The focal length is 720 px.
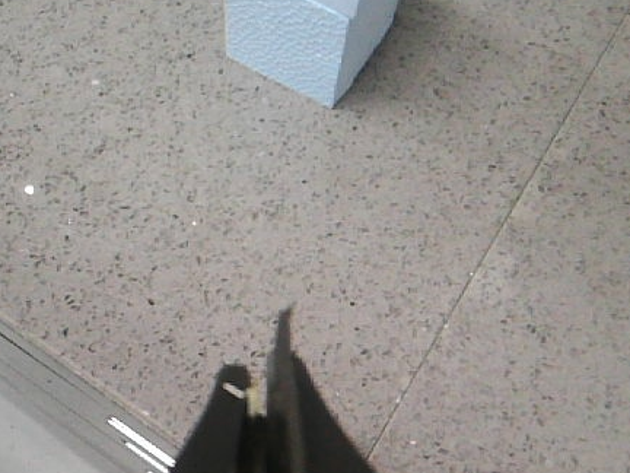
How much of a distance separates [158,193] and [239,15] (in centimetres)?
8.7

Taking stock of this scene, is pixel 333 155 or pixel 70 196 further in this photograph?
pixel 333 155

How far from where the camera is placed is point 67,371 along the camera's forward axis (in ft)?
0.896

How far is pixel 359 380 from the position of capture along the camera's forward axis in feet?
0.917

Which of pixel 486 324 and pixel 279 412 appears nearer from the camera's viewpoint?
pixel 279 412

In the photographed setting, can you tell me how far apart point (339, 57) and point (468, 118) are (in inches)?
2.92

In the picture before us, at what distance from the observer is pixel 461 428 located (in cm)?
27.5

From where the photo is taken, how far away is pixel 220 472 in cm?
8.1

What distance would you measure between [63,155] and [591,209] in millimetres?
232

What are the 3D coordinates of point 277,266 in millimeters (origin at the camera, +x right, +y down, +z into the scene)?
(-15, 12, 297)

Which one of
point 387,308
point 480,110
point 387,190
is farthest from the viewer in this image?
point 480,110

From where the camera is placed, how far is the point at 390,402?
27.7 centimetres

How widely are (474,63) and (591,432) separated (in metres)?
0.176

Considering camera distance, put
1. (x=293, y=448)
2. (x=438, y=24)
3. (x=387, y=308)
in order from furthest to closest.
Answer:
(x=438, y=24) → (x=387, y=308) → (x=293, y=448)

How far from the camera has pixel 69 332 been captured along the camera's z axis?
10.84 inches

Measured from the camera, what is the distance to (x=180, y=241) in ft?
0.977

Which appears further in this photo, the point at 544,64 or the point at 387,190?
the point at 544,64

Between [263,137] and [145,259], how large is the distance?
0.079 m

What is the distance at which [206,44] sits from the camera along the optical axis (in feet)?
1.138

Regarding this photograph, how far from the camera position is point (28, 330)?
10.78 inches

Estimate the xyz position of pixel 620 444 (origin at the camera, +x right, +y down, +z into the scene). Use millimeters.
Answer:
(111, 76, 279)

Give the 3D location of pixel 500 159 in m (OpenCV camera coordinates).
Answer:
(0.083, -0.035, 0.332)
